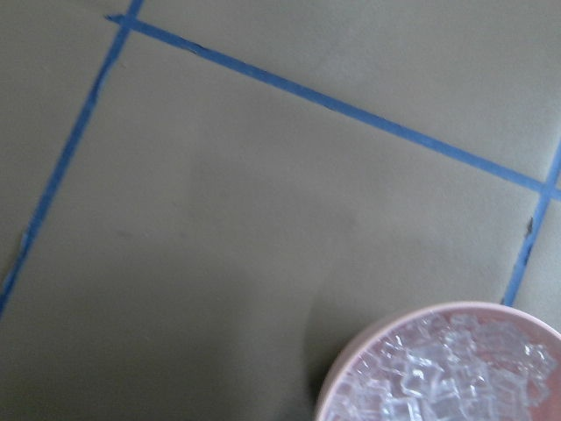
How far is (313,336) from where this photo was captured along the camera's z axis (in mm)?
352

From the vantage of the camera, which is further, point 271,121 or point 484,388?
point 271,121

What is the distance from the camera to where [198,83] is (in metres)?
0.352

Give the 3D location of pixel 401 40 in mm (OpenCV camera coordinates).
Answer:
(108, -152, 365)

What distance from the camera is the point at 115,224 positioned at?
34.3cm

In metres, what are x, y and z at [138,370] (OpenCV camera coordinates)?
(-0.121, 0.136, 0.341)

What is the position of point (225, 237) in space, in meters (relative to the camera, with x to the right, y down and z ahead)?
(-0.048, 0.024, 0.349)

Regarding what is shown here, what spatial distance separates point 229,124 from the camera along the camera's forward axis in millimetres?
352

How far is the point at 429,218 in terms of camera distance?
362 millimetres

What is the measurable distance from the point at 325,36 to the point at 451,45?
11.6 cm

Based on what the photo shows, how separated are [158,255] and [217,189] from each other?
0.076 m

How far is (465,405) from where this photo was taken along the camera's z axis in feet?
0.955

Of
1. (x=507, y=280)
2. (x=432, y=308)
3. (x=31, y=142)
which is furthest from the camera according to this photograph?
(x=507, y=280)

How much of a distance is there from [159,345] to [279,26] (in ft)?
0.967

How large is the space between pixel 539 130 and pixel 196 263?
0.332 m

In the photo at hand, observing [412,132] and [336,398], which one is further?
[412,132]

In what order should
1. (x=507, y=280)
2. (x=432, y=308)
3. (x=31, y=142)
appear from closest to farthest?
(x=432, y=308)
(x=31, y=142)
(x=507, y=280)

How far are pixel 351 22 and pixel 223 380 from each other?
0.333 m

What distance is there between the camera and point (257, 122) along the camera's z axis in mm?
354

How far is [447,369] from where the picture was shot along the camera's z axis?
293 millimetres

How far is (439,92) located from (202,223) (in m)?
0.241

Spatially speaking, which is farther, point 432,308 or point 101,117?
point 101,117

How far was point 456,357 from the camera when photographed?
29.5cm
